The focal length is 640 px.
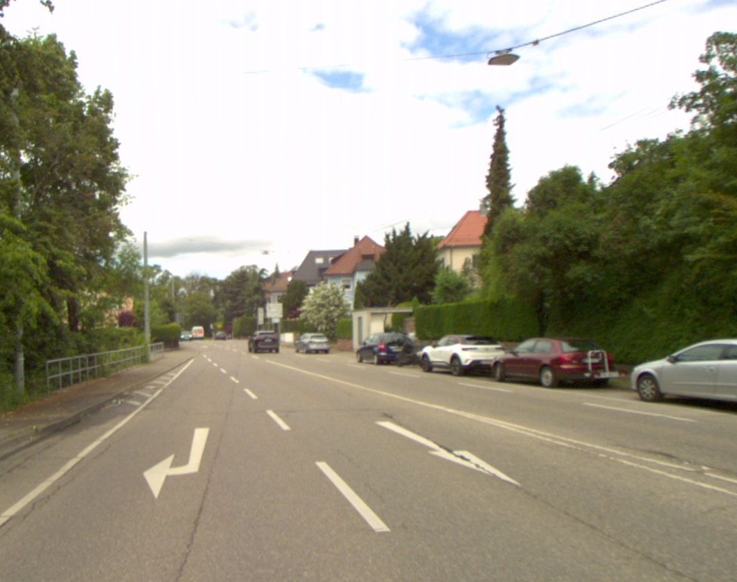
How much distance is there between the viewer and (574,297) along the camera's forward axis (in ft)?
70.0

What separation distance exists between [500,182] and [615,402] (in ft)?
65.4

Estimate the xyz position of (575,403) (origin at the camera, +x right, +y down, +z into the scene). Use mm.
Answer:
(4381, 2596, 15520)

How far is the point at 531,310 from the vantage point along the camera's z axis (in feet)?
86.0

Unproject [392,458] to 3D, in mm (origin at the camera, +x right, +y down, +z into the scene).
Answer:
(238, 2234, 8548)

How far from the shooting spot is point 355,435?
10409 millimetres

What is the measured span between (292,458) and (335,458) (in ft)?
1.89

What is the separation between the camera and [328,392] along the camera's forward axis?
17.5 meters

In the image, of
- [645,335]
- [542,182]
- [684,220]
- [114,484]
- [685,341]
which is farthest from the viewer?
[542,182]

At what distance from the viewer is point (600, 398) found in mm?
16793

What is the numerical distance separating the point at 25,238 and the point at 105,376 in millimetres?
11387

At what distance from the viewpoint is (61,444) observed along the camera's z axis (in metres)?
10.0

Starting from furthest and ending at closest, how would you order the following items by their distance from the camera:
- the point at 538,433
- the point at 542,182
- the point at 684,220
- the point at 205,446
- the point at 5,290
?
the point at 542,182, the point at 684,220, the point at 5,290, the point at 538,433, the point at 205,446

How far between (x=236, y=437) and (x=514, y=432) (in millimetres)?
4547

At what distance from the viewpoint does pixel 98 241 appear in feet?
66.4

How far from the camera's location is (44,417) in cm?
1309

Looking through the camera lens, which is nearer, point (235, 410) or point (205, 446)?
point (205, 446)

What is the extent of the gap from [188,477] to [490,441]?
15.7 feet

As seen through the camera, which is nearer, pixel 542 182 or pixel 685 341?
pixel 685 341

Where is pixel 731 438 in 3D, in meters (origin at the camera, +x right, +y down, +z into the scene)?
(5.19, 2.27, 10.83)

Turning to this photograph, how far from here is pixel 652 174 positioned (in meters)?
21.3

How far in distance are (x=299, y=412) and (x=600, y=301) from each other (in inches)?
513

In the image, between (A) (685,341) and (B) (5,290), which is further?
(A) (685,341)
